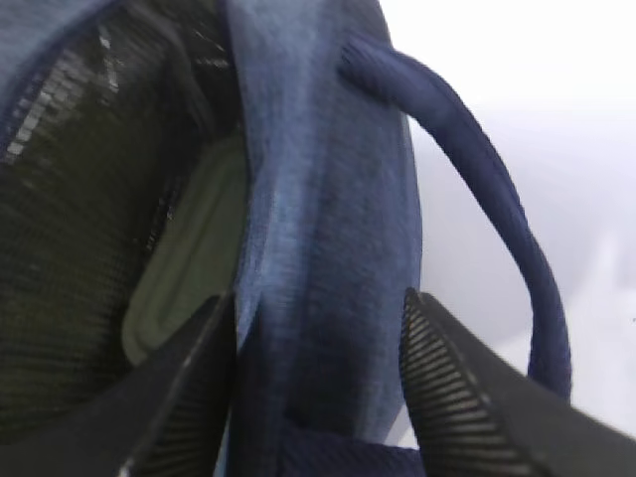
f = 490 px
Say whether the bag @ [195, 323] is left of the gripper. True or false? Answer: true
